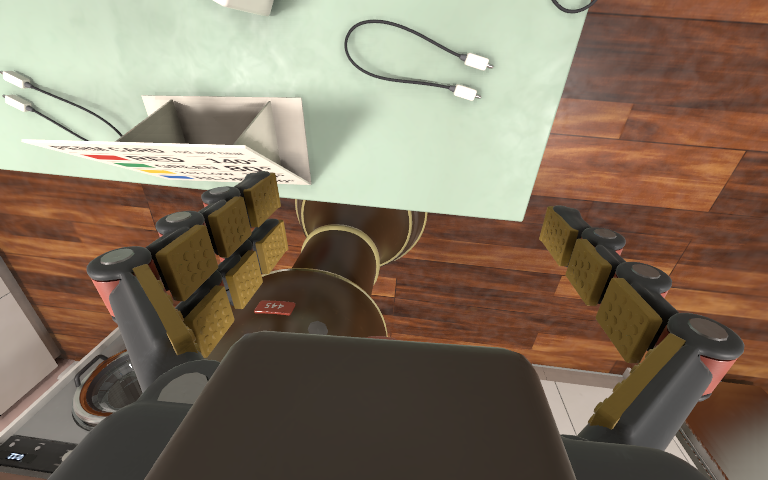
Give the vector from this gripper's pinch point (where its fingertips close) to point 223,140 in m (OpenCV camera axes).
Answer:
(-0.278, -0.152, 0.372)

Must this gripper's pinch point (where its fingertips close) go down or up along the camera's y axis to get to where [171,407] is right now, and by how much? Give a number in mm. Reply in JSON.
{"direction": "down", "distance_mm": 38}

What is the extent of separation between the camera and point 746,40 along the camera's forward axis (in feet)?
3.404

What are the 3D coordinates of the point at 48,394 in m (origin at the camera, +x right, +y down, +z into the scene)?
(-1.481, 0.682, 1.444)

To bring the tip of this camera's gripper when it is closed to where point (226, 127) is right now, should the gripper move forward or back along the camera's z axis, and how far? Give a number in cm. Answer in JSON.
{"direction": "forward", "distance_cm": 36.1}

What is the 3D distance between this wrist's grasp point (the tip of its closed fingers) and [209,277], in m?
0.094

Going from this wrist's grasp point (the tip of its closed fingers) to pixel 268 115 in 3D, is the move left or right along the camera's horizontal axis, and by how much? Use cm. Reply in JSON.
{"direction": "left", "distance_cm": 18.8}

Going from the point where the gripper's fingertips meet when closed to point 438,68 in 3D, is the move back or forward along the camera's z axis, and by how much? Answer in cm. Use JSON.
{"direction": "forward", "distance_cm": 29.2}

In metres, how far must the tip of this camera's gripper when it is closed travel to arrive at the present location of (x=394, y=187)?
0.394

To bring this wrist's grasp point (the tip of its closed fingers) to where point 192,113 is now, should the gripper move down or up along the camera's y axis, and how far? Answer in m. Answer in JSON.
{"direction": "up", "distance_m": 0.190}

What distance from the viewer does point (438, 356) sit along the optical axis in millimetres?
31

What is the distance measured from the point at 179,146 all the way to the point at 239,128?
7.77 inches

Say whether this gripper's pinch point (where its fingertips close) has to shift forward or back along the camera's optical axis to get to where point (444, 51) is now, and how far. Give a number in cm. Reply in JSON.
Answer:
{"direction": "forward", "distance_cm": 28.1}

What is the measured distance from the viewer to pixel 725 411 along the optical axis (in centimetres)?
154.6

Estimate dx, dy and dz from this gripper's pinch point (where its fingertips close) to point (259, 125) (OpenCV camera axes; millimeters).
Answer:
(-191, -153, 302)

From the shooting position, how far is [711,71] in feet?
3.565

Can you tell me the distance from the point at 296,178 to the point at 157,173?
23.0cm

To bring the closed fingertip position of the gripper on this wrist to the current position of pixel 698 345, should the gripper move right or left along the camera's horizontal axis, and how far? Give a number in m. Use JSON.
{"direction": "right", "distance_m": 0.065}

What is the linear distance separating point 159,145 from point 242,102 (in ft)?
0.637

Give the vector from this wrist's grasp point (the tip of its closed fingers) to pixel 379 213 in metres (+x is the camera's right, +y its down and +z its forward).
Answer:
(-0.028, -0.077, 0.935)
